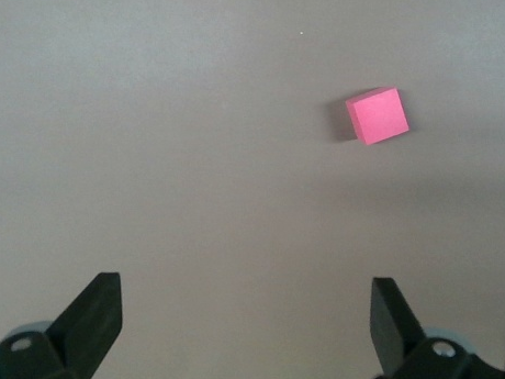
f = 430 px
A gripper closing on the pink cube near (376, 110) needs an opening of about 6.8 cm.
